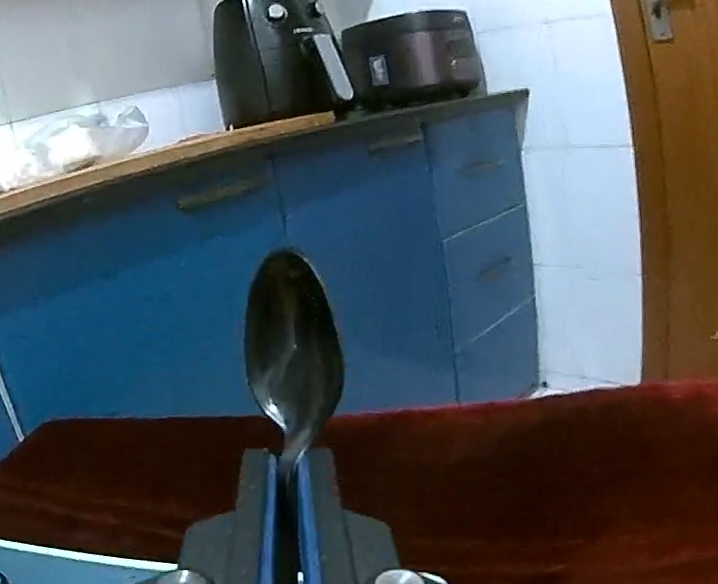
I want the one farther from the camera, point (x=460, y=545) or point (x=432, y=193).
=> It would be point (x=432, y=193).
I want the one farther from the camera, point (x=567, y=303) or point (x=167, y=191).
=> It would be point (x=567, y=303).
I want the one farther from the camera, point (x=604, y=136) or point (x=106, y=535).
=> It would be point (x=604, y=136).
I want to know how far point (x=373, y=74) is from the camera.
=> Approximately 1305 mm.
Determine the distance from point (x=167, y=191) to point (x=106, y=535).
=> ~518 mm
